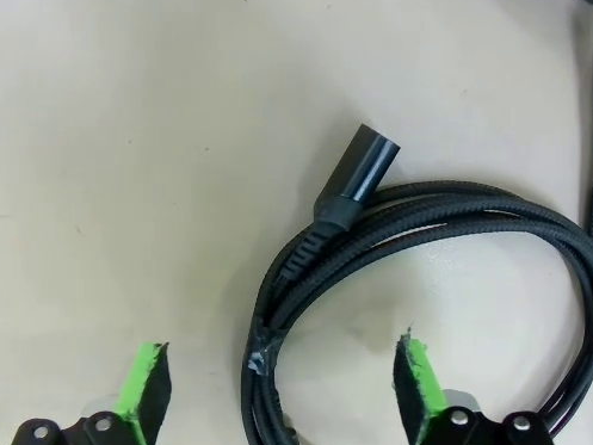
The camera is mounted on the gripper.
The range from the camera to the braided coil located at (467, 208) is 13 centimeters.
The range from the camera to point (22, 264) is 15 centimeters.
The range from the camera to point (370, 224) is 14 centimeters.
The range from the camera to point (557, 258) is 16 centimeters.
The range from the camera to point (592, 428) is 19 centimeters.
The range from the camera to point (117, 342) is 16 centimeters.
